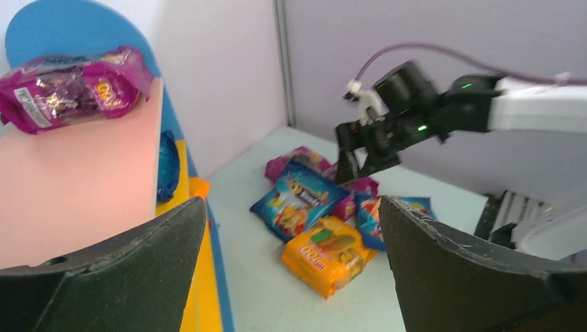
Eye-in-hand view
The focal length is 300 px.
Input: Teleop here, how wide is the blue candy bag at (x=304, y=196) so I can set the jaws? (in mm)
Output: approximately 181 millimeters
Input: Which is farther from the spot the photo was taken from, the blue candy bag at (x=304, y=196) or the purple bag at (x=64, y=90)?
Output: the blue candy bag
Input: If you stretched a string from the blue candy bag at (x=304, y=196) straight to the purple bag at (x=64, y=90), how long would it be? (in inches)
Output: approximately 20.3 inches
